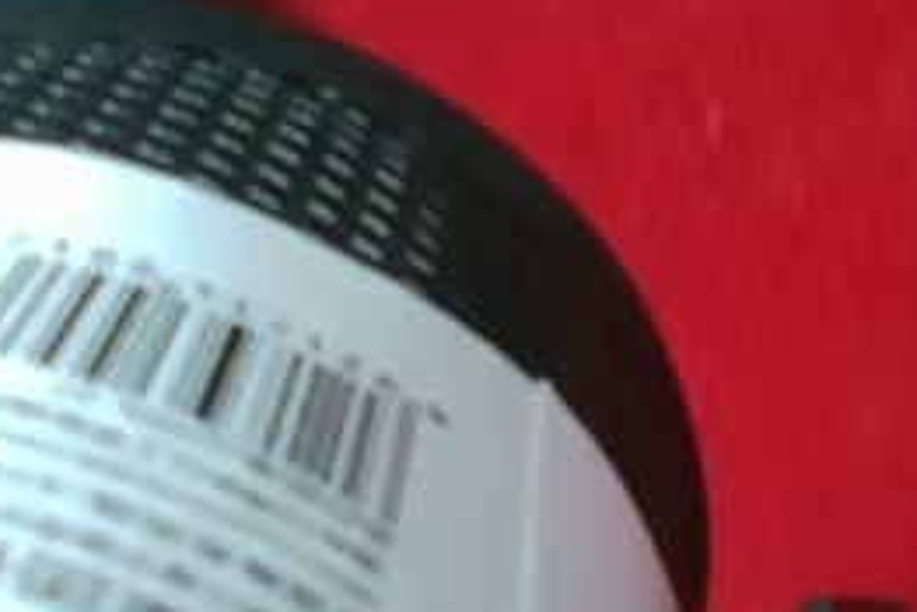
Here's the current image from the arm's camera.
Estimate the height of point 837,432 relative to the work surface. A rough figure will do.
around 0 inches
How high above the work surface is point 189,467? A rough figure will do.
around 8 inches
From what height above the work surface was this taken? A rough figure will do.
around 11 inches
